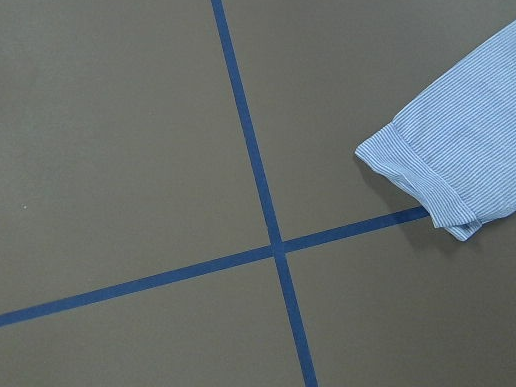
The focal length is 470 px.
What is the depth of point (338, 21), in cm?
44.2
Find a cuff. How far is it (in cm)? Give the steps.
Pixel: (386, 152)
Opposite edges: (372, 137), (467, 238)
Size in the image = sqrt((467 - 372)^2 + (238 - 137)^2) = 139 px
Actual size: about 11.2 cm
Distance = focal length * actual size / size in the image = 470 * 11.2 / 139 = 37.9 cm
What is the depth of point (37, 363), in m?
0.397
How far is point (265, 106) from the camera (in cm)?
43.0
